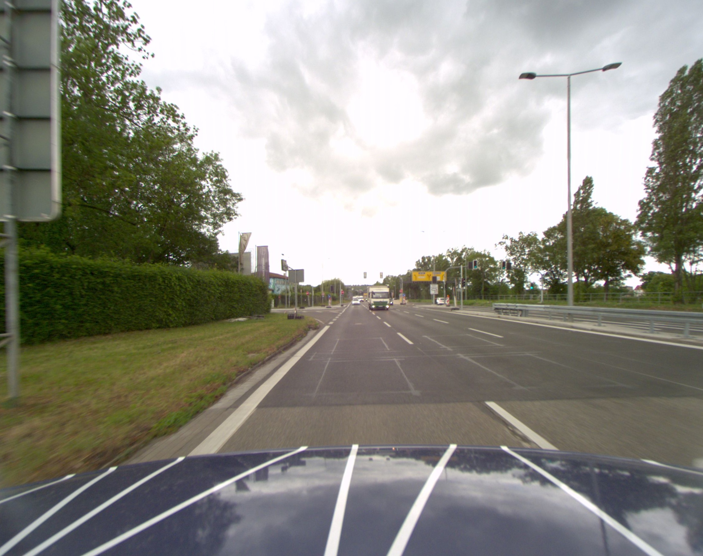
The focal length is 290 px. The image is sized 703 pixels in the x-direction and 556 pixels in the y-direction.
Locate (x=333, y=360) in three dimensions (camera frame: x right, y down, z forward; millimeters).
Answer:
(-490, 2264, 7810)

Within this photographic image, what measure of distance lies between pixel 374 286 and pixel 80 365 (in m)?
33.6

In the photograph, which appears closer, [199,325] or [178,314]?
[178,314]

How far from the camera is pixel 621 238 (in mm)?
37356

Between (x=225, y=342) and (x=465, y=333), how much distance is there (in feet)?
31.2

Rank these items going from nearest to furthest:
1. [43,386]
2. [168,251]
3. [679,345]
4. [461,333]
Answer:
1. [43,386]
2. [679,345]
3. [461,333]
4. [168,251]

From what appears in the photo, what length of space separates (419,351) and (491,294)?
253 feet

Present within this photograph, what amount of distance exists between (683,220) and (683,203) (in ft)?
10.3

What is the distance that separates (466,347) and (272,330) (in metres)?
8.46

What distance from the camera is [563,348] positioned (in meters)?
8.43

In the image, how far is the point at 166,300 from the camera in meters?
13.0

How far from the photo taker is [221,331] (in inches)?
505

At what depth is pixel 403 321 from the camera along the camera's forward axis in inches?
741

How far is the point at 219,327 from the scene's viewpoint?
15508 millimetres

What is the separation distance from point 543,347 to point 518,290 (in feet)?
193

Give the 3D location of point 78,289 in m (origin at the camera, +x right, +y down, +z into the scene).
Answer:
(-8.66, 0.41, 9.35)

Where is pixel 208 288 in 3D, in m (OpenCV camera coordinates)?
(-7.90, 0.61, 16.19)

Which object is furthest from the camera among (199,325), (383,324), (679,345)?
(383,324)

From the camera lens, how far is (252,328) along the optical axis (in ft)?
45.9

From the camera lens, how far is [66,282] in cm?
911

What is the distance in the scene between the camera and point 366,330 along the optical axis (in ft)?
48.3

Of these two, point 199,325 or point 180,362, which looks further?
point 199,325

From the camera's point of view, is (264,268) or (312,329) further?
(264,268)
